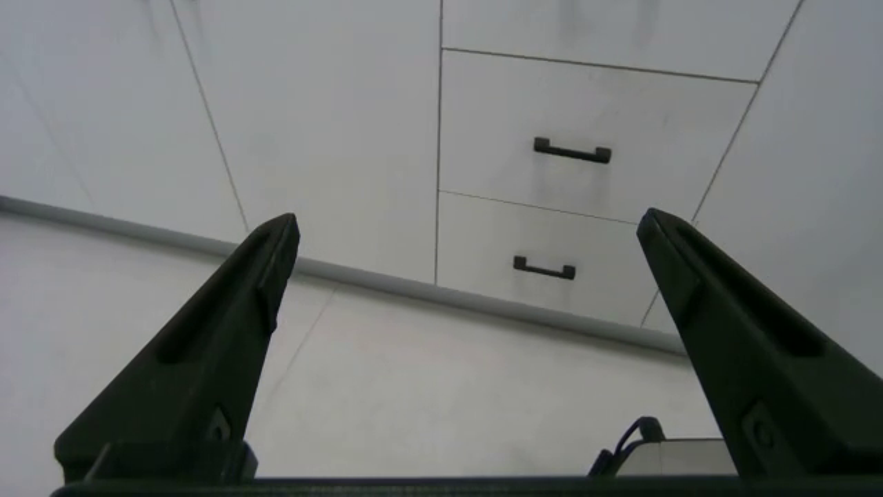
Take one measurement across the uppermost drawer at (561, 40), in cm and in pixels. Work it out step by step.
Real size ≈ 36.9 cm
Opposite edges: (444, 40), (774, 40)
Apparent size = 774 − 444 = 330 px
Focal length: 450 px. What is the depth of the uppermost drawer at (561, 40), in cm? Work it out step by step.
Depth = focal length × real size / apparent size = 450 × 36.9 / 330 = 50.3 cm
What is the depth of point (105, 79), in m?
0.767
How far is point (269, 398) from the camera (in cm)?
79.5
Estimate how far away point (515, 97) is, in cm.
59.5
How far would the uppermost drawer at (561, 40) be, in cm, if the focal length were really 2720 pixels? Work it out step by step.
Depth = focal length × real size / apparent size = 2720 × 36.9 / 330 = 304.1 cm
